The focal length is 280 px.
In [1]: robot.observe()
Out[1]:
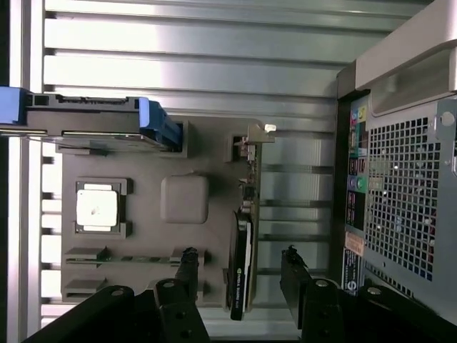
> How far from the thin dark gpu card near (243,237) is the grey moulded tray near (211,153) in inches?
Roughly 4.3 in.
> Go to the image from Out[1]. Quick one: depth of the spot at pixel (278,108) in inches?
Around 12.5 in.
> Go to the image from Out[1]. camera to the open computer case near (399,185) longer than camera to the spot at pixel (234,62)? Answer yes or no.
No
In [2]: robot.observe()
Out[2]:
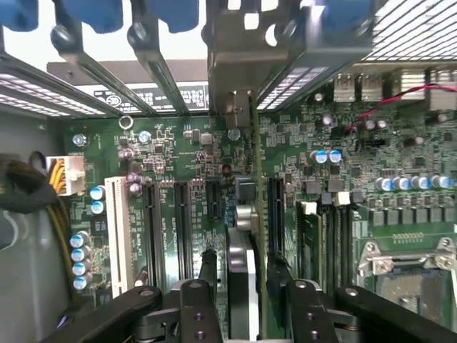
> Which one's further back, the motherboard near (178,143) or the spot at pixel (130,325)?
the motherboard near (178,143)
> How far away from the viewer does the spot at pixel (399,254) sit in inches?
Approximately 7.7 in.
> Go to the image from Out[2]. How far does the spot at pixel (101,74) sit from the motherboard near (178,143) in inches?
I get 3.5 in.
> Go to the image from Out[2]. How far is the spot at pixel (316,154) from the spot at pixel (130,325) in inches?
It comes to 5.6 in.
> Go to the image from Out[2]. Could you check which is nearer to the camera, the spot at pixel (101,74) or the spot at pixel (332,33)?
Should be the spot at pixel (332,33).
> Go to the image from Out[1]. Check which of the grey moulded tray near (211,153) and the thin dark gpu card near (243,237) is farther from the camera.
The grey moulded tray, it's more distant.
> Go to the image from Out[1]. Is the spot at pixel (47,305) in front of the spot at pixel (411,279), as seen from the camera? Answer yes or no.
No
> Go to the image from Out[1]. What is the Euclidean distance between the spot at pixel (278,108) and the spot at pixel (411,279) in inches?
My estimate is 8.1 in.
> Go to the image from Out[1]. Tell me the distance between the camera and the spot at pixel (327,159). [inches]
Maybe 12.7 in.
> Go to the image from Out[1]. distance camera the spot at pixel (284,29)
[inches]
12.4 in.
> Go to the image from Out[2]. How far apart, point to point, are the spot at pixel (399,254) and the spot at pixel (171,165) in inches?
Just about 6.7 in.
